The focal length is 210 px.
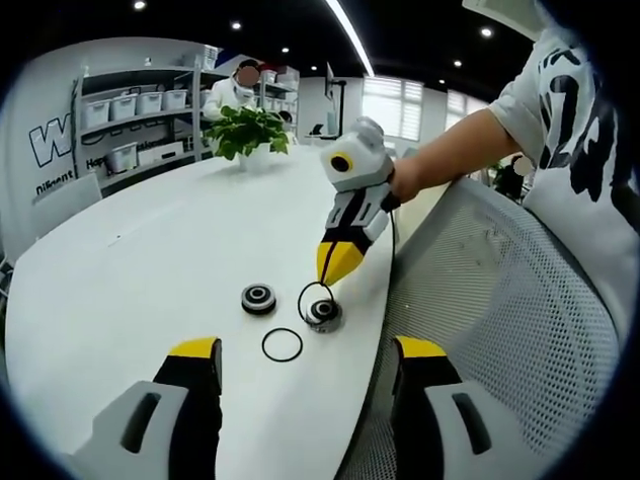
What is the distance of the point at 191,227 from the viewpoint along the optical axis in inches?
16.34

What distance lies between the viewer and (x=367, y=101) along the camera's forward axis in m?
4.461

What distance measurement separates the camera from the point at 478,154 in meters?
0.242

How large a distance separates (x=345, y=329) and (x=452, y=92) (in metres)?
5.953

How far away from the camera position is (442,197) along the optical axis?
31.1 centimetres

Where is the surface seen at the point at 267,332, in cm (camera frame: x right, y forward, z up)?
(-5.8, 22.0, -10.4)

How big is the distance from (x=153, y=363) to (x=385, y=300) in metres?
0.306

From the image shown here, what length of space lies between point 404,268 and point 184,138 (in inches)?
118.17

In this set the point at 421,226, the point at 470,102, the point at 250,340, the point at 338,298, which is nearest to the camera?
the point at 250,340

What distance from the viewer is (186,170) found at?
3.123ft

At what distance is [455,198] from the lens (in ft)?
0.909

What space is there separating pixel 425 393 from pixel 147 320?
0.304 meters

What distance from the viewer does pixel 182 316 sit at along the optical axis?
8.63 inches

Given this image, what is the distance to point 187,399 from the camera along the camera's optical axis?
4.8 centimetres

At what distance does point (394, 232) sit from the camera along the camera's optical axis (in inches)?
17.92

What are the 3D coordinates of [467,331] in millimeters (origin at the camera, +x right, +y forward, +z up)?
(148, 163, -91)

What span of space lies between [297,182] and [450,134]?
55.6cm

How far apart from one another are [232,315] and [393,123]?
5.526m

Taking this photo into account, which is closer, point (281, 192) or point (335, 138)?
point (281, 192)

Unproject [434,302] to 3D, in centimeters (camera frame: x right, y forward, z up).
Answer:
(14.3, 23.1, -7.7)

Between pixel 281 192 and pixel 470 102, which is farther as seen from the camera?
pixel 470 102

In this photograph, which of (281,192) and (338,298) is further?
(281,192)

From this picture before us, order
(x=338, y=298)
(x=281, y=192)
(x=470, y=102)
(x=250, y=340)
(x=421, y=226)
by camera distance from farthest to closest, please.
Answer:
1. (x=470, y=102)
2. (x=281, y=192)
3. (x=421, y=226)
4. (x=338, y=298)
5. (x=250, y=340)
